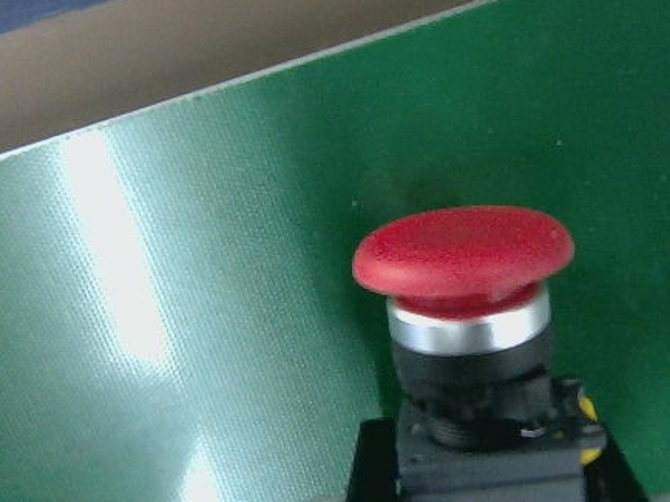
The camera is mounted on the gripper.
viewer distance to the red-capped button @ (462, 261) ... 131 mm
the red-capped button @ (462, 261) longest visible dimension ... 42 mm
